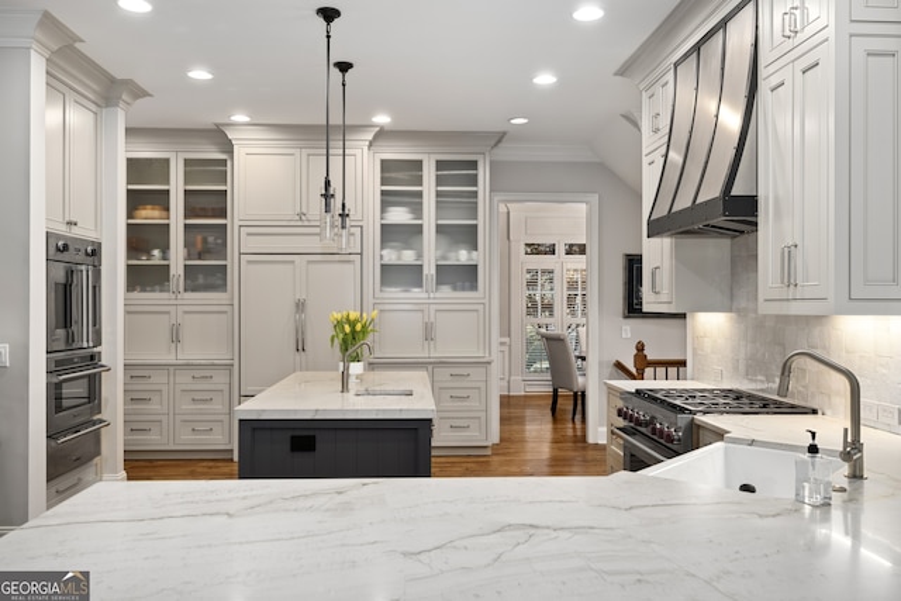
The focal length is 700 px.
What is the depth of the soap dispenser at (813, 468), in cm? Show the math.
Endpoints: (813, 430), (813, 506)
True size ~ 17.1 cm
Size in the image = 506 - 430 = 76 px
Distance from the camera = focal length * true size / size in the image = 700 * 17.1 / 76 = 157.5 cm
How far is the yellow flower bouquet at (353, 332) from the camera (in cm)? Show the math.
Endpoints: (353, 310), (353, 362)
True size ~ 29.1 cm
Size in the image = 362 - 310 = 52 px
Distance from the camera = focal length * true size / size in the image = 700 * 29.1 / 52 = 391.7 cm
